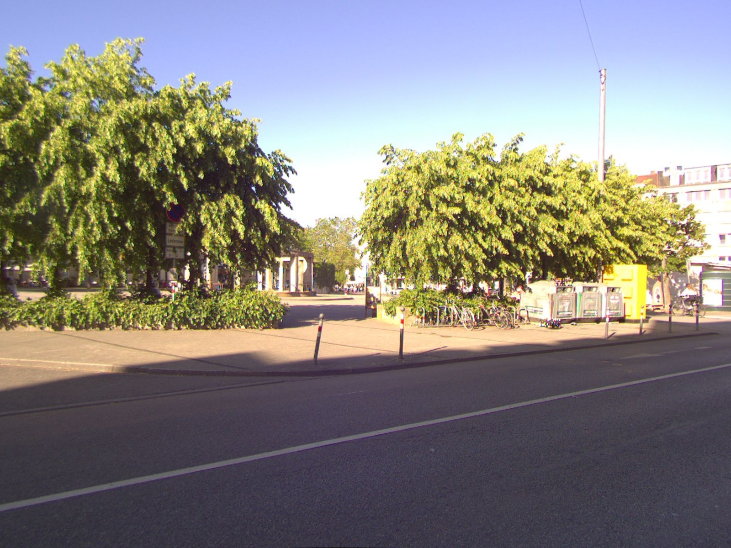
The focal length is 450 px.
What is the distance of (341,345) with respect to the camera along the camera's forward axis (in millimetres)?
11006

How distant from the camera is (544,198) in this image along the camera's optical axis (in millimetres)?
17860

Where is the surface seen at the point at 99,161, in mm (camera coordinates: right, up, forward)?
(-6702, 2715, 10987)

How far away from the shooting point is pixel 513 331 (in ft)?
47.1

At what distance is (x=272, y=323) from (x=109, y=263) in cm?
501

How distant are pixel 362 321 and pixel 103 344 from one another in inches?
342

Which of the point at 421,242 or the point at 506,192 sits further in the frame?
the point at 506,192

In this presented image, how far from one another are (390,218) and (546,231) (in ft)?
20.4

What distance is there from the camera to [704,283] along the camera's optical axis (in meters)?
32.8

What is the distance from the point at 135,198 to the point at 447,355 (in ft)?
29.8

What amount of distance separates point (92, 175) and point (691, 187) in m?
82.0

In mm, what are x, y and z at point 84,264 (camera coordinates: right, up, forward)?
(-7759, 259, 11996)

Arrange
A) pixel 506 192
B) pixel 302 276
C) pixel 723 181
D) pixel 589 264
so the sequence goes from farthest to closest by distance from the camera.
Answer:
pixel 723 181
pixel 302 276
pixel 589 264
pixel 506 192

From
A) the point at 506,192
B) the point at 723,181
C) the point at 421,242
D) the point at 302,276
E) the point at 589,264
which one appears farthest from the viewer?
the point at 723,181

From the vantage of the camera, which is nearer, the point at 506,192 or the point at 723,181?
the point at 506,192

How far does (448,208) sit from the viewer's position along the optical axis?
50.2 ft

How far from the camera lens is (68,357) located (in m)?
8.17

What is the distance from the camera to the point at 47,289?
42.3ft

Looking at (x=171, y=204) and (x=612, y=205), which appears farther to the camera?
(x=612, y=205)

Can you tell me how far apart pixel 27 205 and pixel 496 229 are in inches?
571

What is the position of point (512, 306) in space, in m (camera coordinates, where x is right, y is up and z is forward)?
(5.80, -1.22, 18.18)

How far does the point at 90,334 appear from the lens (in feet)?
36.3

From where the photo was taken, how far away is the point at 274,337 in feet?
38.1
